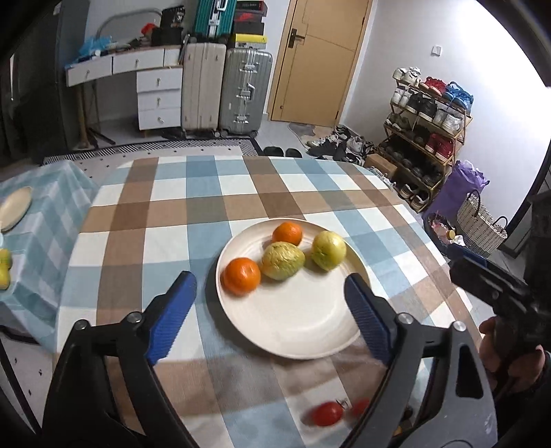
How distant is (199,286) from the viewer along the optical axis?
0.773 ft

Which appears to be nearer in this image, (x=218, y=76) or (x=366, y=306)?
(x=366, y=306)

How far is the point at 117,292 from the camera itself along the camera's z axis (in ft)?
0.65

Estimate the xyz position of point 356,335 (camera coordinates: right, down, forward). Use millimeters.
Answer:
(95, 132, 193)

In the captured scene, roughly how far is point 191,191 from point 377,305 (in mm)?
348

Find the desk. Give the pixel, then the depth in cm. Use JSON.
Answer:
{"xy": [172, 214], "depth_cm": 31.2}

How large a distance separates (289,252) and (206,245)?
0.393 ft

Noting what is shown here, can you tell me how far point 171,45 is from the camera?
1.00 meters

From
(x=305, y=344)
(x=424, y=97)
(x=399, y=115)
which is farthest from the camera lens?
(x=399, y=115)

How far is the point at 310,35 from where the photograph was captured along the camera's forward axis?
1.55 meters

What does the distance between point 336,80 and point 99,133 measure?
2566 mm

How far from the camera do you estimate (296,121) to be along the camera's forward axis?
2284 mm

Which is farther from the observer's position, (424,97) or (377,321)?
(424,97)

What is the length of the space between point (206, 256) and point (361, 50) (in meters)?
2.72

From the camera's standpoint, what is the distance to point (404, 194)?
4.742 feet

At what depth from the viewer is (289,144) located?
1772 millimetres

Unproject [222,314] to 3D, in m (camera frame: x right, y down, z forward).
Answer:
(-0.053, 0.111, 0.216)

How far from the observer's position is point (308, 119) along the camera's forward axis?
2299 millimetres
